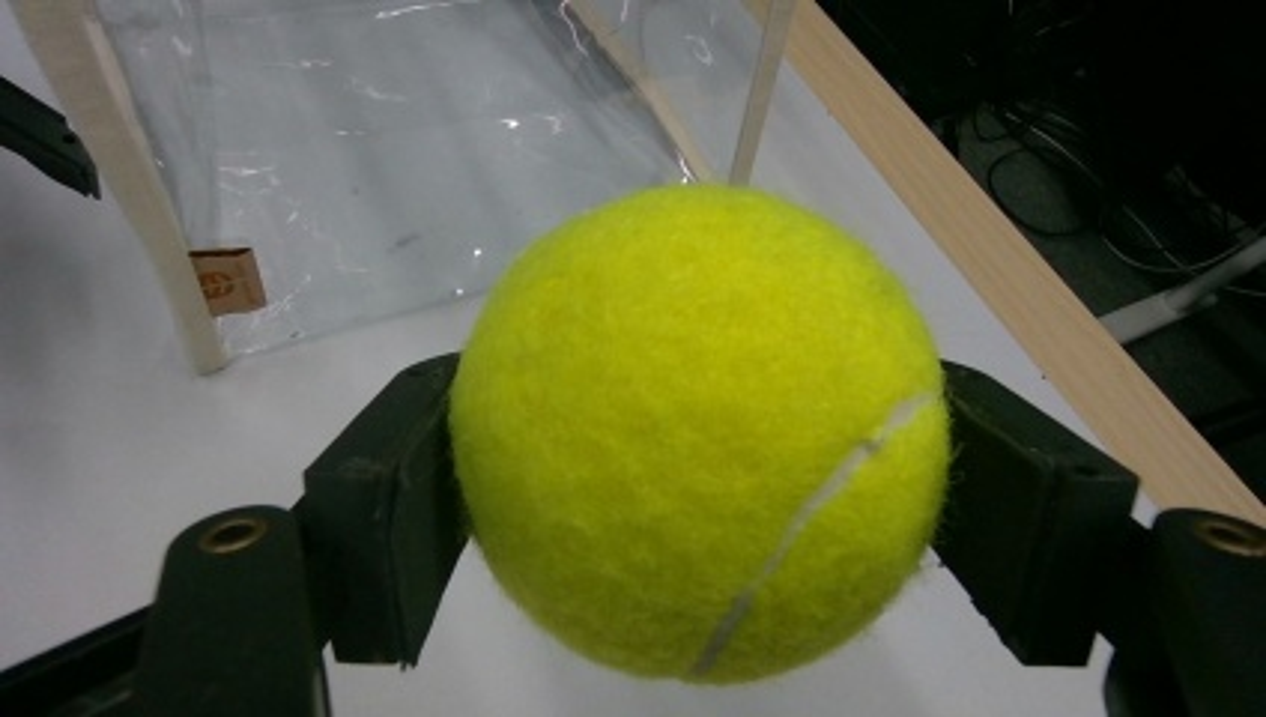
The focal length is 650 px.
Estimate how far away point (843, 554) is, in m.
0.068
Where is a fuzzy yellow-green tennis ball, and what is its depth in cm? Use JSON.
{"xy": [700, 425], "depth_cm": 6.6}
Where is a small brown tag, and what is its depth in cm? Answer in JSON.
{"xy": [225, 267], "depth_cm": 20.6}
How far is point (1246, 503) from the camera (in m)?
0.345
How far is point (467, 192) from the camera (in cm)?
30.9
